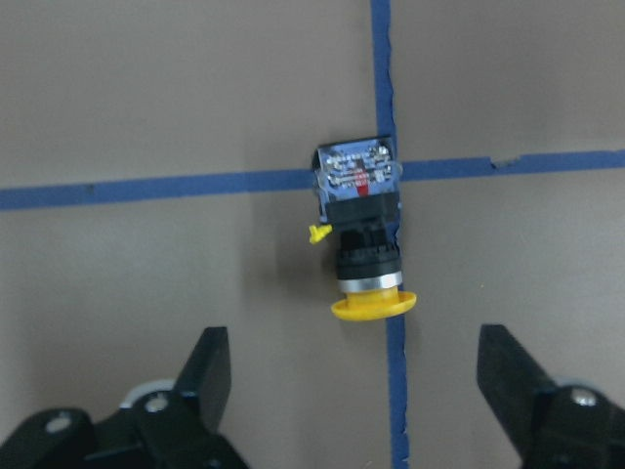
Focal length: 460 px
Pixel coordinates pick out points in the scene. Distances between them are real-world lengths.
Prompt: How far from the spot at [148, 64] is the spot at [246, 314]? Round it. Answer in a sentence.
Response: The vector from the spot at [246, 314] to the spot at [148, 64] has a length of 12 centimetres.

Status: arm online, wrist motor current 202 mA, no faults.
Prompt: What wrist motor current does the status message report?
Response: 202 mA

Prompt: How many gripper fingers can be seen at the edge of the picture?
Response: Two

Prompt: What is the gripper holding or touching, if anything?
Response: Nothing

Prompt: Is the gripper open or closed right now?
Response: Open

Prompt: If I'm looking through this camera, how far away is the spot at [246, 314]? Round it. Answer in a sentence.
Response: The depth of the spot at [246, 314] is 22 centimetres.

Prompt: In this picture, how far from the camera is the button at [361, 239]? Round it. Answer in a sentence.
Response: In camera coordinates, the button at [361, 239] has a depth of 20 centimetres.

